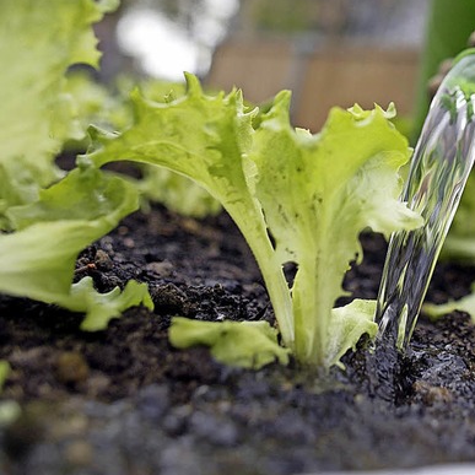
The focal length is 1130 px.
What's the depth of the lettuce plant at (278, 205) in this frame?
about 0.535 m
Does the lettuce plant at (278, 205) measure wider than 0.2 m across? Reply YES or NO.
NO
